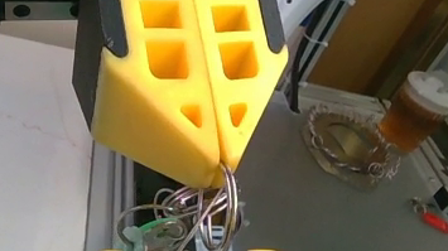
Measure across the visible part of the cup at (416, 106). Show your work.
Real span ≈ 8.7 cm
Opposite edges: (399, 89), (437, 127)
Apparent span = √((437 − 399)² + (127 − 89)²) = 54 px
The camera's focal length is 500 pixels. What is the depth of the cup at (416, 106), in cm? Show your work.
Distance from the camera = focal length × real span / apparent span = 500 × 8.7 / 54 = 80.6 cm
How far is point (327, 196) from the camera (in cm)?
71.5
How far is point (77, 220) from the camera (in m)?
0.553
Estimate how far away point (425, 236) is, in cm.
71.3
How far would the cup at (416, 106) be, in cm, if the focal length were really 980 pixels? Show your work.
Distance from the camera = focal length × real span / apparent span = 980 × 8.7 / 54 = 157.9 cm
